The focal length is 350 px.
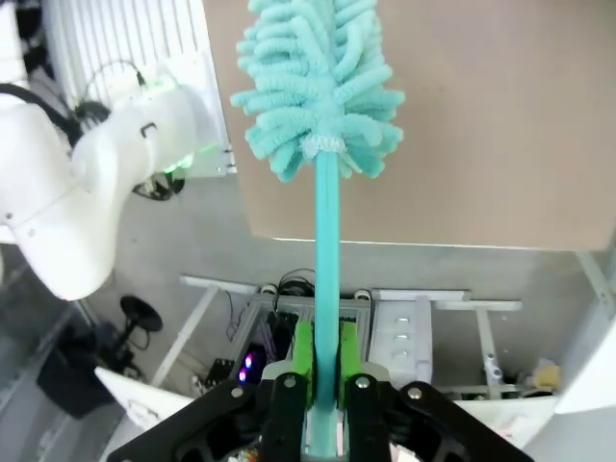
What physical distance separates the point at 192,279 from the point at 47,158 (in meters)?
1.54

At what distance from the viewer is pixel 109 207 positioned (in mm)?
383

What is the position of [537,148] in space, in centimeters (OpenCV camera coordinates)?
(29.3, -11.4, 35.5)

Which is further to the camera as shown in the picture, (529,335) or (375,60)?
(529,335)

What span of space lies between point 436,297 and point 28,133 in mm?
1476

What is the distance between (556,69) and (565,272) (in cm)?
122.8

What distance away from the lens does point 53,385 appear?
1.53 meters

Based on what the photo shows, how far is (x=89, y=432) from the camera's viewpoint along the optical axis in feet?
7.52

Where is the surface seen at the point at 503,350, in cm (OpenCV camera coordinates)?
(101.0, 54.3, 148.7)

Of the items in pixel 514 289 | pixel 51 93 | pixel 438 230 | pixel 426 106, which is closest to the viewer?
pixel 426 106

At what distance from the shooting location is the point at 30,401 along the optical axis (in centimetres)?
185.1

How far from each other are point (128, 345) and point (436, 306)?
203.2 cm

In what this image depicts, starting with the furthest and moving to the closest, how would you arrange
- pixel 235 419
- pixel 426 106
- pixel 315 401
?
pixel 426 106
pixel 315 401
pixel 235 419

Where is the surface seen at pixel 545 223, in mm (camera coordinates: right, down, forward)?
(339, -24, 405)

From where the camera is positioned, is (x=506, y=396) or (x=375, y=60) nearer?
(x=375, y=60)

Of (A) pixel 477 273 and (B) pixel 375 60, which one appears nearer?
(B) pixel 375 60

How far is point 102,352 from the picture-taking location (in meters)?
1.81

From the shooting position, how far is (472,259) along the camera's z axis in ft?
4.19

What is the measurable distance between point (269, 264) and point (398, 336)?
2.099 ft

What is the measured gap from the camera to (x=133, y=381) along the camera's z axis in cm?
117.5

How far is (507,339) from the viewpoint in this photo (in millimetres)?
1440

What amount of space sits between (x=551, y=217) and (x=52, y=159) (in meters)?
0.62

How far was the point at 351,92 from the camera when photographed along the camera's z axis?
129 millimetres
